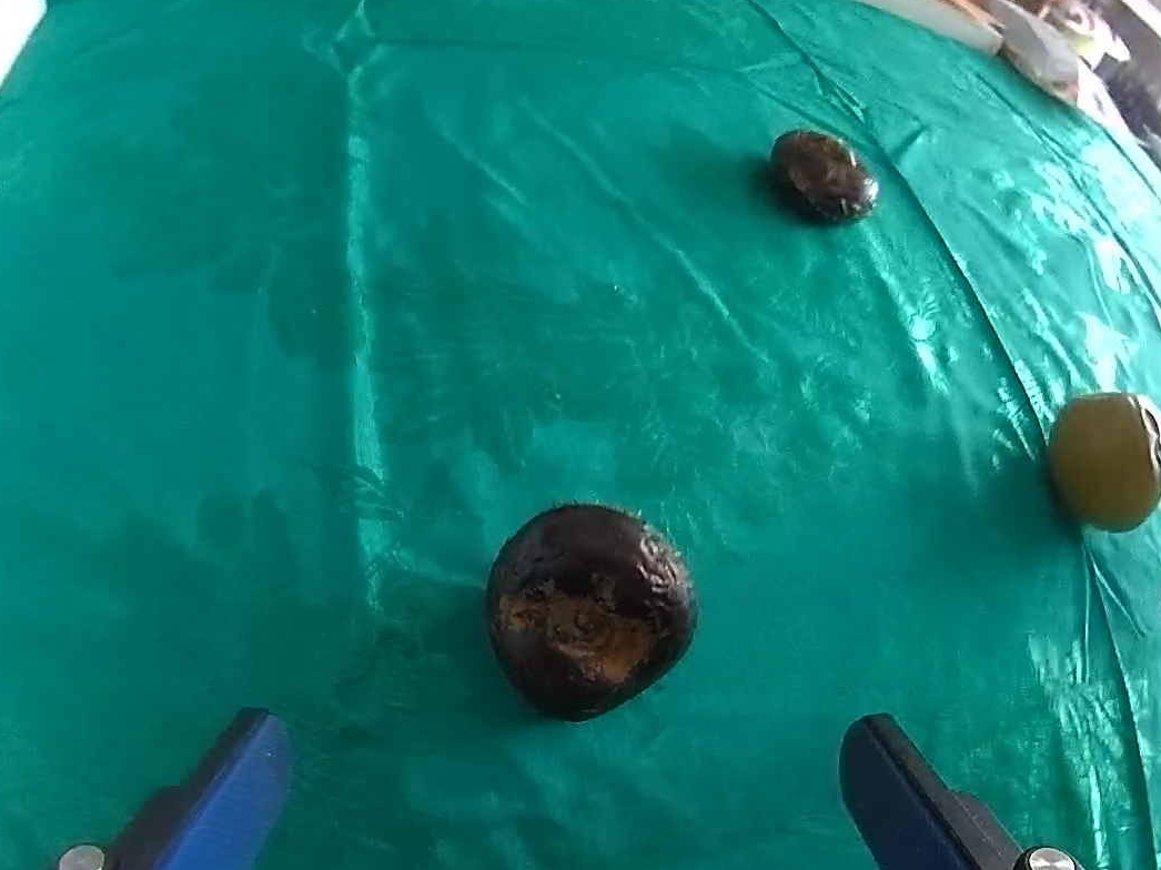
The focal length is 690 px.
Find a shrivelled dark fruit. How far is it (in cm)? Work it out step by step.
Pixel: (591, 610)
Opposite edges: (496, 660), (676, 552)
Apparent size = √((676 - 496)² + (660 - 552)²) = 210 px
Real size ≈ 4.0 cm
Depth = focal length · real size / apparent size = 690 · 4.0 / 210 = 13.1 cm
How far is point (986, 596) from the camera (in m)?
0.18
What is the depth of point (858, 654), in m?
0.16
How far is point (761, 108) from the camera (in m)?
0.26
